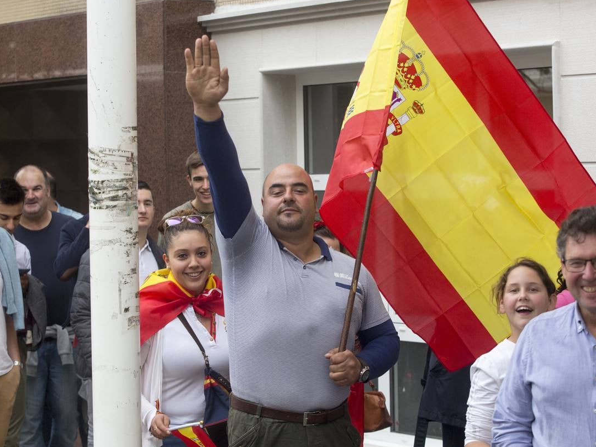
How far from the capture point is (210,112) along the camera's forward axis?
11.1 ft

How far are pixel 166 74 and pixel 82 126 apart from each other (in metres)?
3.70

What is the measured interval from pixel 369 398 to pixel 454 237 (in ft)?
3.16

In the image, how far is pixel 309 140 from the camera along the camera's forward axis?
7.18 m

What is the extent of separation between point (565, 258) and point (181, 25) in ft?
15.5

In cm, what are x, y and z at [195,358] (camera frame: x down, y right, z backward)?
(67, -51, -458)

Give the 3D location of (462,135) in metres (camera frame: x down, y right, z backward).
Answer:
(-0.43, 0.80, -4.47)

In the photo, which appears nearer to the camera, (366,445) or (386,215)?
(386,215)

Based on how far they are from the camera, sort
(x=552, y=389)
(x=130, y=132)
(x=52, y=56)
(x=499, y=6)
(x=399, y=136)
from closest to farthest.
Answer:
(x=552, y=389) → (x=130, y=132) → (x=399, y=136) → (x=499, y=6) → (x=52, y=56)

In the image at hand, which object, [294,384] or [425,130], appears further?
[425,130]

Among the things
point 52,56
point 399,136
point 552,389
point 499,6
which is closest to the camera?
point 552,389

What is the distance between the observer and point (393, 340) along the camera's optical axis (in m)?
4.21

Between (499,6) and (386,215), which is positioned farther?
(499,6)

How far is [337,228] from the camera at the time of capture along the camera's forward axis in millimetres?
4365

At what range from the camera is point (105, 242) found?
3.59 meters

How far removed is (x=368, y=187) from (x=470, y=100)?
67 centimetres

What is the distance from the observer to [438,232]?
4.40m

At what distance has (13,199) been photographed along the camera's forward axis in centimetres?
644

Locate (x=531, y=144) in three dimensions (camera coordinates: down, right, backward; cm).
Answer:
(-38, 113, -447)

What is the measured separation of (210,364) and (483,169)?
5.38ft

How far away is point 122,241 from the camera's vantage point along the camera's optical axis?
361 centimetres

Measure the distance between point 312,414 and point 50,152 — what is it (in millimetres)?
7612

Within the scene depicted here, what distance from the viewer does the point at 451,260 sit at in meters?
4.41
